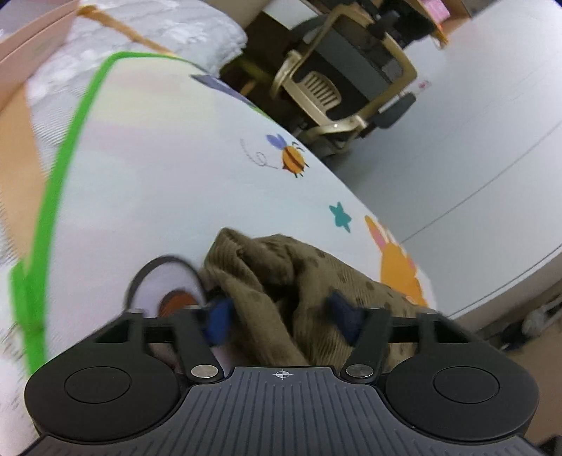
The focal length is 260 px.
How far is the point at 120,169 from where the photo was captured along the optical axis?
15.9 centimetres

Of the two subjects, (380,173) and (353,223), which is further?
(380,173)

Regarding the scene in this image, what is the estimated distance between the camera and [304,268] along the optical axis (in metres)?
0.16

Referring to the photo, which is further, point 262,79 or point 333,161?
point 333,161

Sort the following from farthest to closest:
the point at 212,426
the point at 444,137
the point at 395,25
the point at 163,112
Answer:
the point at 444,137 > the point at 395,25 > the point at 163,112 > the point at 212,426

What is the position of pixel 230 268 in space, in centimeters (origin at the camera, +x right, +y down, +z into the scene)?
(-2.7, 1.9, 14.0)

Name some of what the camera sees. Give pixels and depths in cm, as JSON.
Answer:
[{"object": "desk chair", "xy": [334, 88], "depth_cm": 98.7}]

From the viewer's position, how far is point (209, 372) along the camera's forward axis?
6.2 cm

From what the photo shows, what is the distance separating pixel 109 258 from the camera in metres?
0.13

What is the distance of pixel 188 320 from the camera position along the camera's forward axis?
3.43 inches

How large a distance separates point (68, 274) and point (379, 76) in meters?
1.29

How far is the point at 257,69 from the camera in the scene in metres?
1.24

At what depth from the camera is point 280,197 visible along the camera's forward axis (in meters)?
0.28

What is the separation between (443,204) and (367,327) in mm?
1043

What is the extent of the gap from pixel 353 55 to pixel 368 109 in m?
0.37

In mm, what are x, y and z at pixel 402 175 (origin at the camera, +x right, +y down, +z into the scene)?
(575, -270, 1140)

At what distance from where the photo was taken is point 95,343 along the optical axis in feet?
0.21

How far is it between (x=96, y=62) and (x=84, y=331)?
0.914 feet
